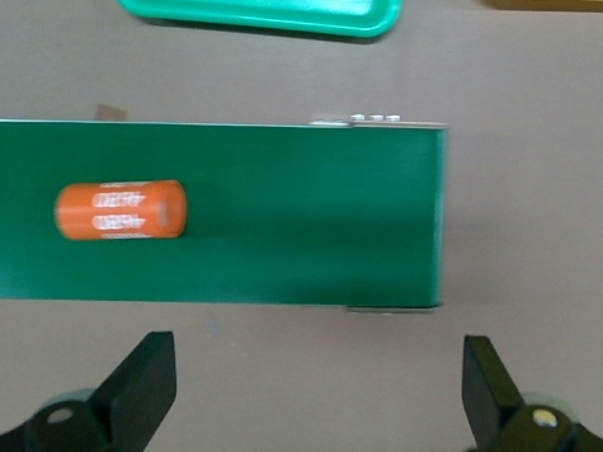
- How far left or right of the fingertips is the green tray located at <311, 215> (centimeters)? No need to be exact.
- 2 cm to the left.
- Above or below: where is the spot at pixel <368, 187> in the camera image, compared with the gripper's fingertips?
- Above.
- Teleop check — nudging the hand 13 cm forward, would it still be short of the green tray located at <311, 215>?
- Yes.
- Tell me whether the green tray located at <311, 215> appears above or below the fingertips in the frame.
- Above.
